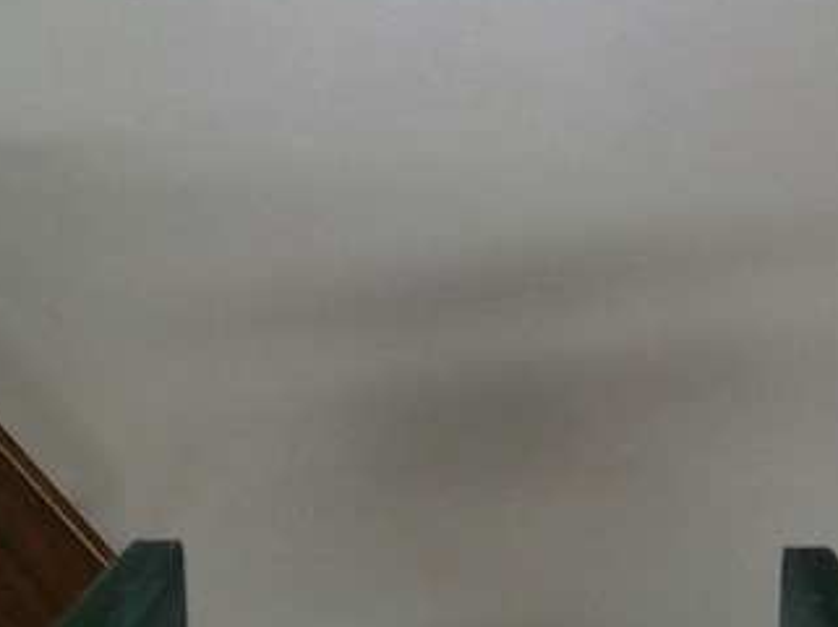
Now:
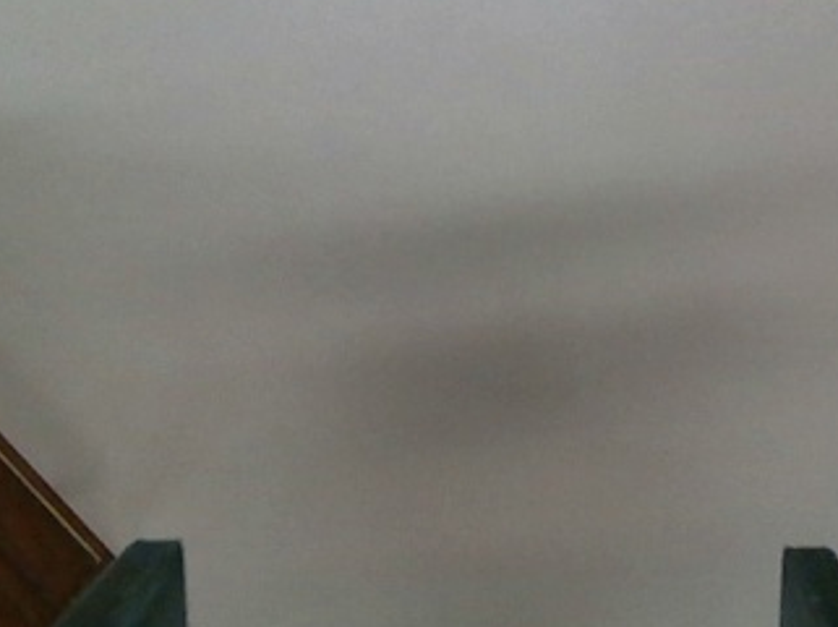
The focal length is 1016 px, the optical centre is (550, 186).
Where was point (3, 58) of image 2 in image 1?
[32, 84]
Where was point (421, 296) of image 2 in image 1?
[431, 315]
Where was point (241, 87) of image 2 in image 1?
[260, 112]
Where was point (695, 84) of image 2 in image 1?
[696, 110]
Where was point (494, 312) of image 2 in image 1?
[502, 330]
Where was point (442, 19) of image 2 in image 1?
[453, 47]
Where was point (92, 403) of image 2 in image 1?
[110, 419]
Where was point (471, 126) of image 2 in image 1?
[480, 150]
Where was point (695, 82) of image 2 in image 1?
[696, 108]
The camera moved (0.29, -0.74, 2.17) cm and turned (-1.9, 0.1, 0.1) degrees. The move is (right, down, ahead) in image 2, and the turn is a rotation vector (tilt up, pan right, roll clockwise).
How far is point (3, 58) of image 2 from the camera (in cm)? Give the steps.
In image 1: (32, 84)
Lens distortion: small
Without the rotation = (32, 84) rotated by (1.9, -0.1, -0.1) degrees = (28, 51)
Parallax in x = 28 - 3 = 25 px
Pixels from centre = 28 - 550 = -522 px
Depth = (focal length * move right - pixels from centre * move ahead) / parallax = (1016 * 0.29 - (-522) * 2.17) / 25 = (294.64 - (-1132.74)) / 25 = 1427.38 / 25 = 57.1 cm
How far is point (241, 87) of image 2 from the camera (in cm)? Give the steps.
In image 1: (260, 112)
Lens distortion: small
Without the rotation = (260, 112) rotated by (1.9, -0.1, -0.1) degrees = (257, 78)
Parallax in x = 257 - 241 = 16 px
Pixels from centre = 257 - 550 = -293 px
Depth = (focal length * move right - pixels from centre * move ahead) / parallax = (1016 * 0.29 - (-293) * 2.17) / 16 = (294.64 - (-635.81)) / 16 = 930.45 / 16 = 58.2 cm
